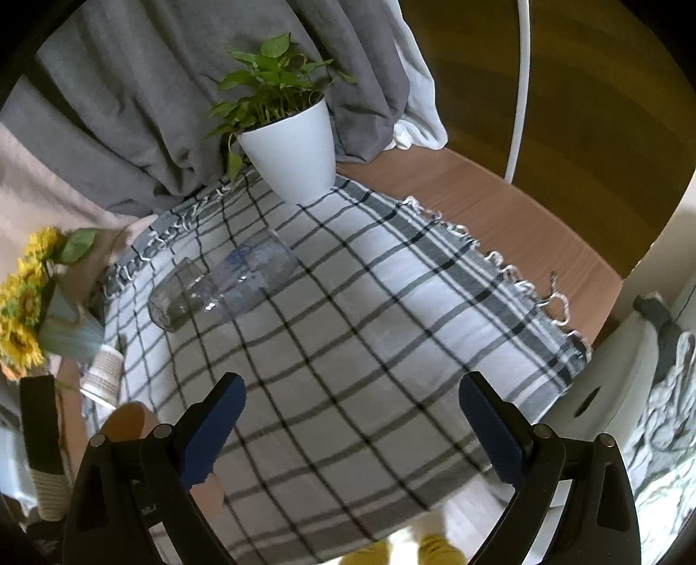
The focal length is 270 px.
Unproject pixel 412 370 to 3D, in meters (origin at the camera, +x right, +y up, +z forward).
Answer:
(0.059, -0.070, 0.249)

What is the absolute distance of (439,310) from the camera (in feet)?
0.900

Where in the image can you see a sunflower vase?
(65,322)

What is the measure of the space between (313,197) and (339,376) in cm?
28.5

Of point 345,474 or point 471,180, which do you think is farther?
point 471,180

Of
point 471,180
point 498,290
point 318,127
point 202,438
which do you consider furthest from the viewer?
point 471,180

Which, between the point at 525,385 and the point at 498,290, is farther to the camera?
the point at 498,290

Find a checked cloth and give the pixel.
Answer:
(369, 326)

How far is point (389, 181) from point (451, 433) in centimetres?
37.1

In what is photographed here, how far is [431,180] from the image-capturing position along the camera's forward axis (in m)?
0.392

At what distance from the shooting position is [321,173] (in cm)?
37.7

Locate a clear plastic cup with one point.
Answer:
[222,278]

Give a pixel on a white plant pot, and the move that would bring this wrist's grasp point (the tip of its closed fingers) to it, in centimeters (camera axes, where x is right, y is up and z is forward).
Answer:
[291, 157], offset (-8.3, 23.0, 19.5)

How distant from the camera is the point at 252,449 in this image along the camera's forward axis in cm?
23.6

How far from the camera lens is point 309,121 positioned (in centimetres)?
29.2

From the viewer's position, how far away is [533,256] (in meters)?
0.286

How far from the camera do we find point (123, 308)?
39.5cm

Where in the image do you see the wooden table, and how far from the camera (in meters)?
(500,217), 0.328 meters

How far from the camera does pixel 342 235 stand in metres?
0.354

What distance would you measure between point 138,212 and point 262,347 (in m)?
0.476

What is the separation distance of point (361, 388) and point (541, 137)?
399mm

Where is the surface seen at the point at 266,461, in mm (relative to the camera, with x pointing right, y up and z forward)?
(-87, -166, 226)
